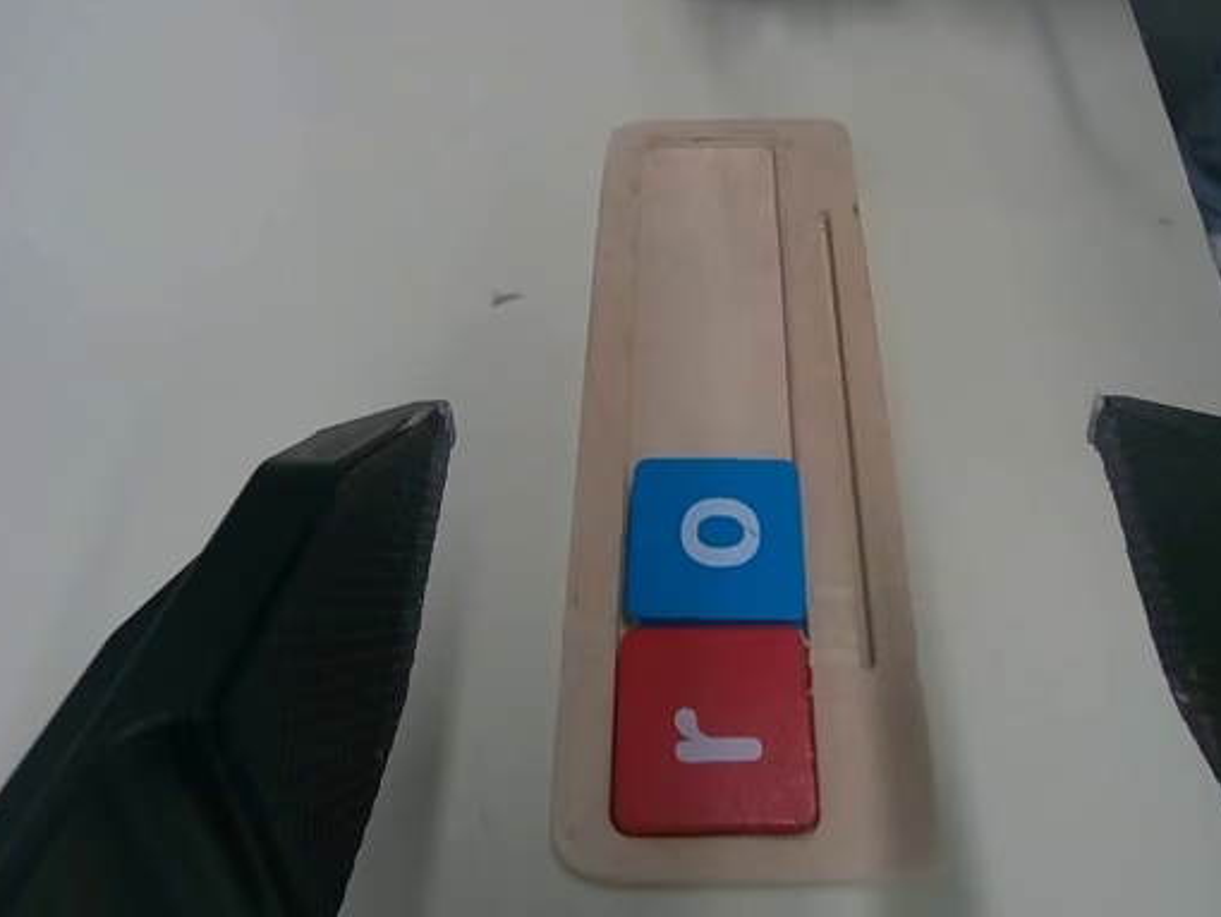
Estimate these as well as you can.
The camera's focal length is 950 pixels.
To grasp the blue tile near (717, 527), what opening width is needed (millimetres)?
Roughly 31 mm

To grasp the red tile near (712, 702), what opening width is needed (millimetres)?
Roughly 31 mm

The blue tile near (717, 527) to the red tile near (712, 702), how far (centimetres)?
Roughly 3.0 cm

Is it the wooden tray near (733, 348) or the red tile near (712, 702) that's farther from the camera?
The wooden tray

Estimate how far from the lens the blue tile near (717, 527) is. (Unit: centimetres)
Roughly 16.7 cm

